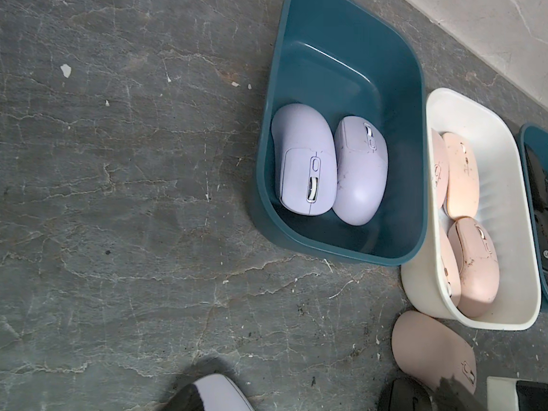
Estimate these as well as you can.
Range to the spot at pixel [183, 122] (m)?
0.298 metres.
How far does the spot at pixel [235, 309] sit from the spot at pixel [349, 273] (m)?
0.117 metres.
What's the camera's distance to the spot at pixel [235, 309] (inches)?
10.5 inches.
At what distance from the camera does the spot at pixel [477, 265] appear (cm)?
32.7 centimetres.
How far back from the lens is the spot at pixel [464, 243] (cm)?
33.7 centimetres.
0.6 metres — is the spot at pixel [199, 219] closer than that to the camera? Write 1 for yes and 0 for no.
1
